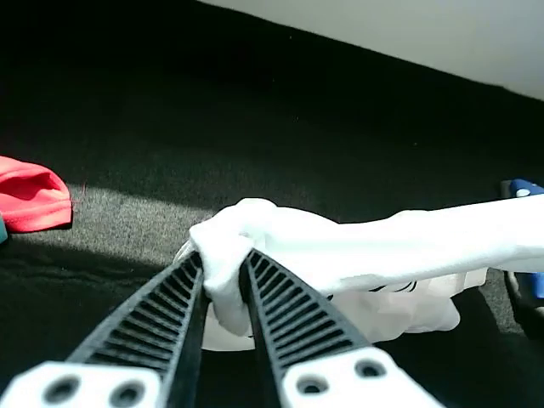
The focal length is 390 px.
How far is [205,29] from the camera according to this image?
1.489ft

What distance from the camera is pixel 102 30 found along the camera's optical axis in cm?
42.4

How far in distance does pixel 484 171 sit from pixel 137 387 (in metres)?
0.450

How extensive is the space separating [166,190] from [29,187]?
11.1cm

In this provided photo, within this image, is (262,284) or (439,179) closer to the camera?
(262,284)

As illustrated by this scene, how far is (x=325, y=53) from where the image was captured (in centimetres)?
47.3

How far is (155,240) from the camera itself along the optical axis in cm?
32.2

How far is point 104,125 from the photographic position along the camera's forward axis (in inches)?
14.47

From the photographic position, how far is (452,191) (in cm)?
40.6

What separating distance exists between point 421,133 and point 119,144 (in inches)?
12.69

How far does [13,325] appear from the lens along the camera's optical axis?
0.896 ft

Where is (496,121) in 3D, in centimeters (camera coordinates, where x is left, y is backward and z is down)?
(-28.4, -47.1, -9.2)

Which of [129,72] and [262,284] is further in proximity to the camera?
[129,72]

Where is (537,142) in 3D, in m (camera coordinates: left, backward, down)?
(-0.332, -0.467, -0.067)

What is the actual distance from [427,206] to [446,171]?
55mm

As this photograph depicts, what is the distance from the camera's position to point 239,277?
4.97 inches
